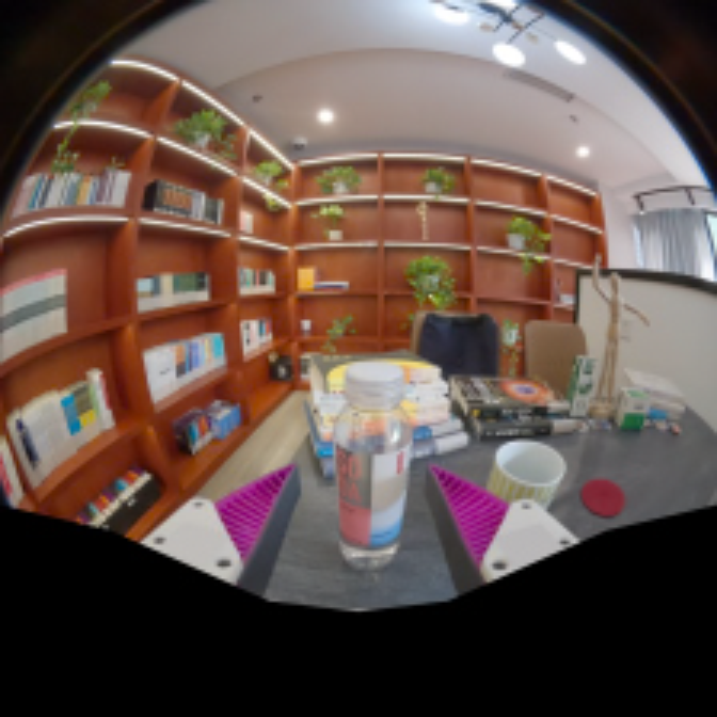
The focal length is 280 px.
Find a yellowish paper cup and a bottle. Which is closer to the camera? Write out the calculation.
Yellowish paper cup: at (520, 468), depth ≈ 24.9 cm
Bottle: at (372, 433), depth ≈ 16.0 cm
Comparison: 16.0 < 24.9
Closer: bottle
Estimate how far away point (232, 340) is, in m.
1.767
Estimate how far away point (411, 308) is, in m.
2.587
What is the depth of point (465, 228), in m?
2.285
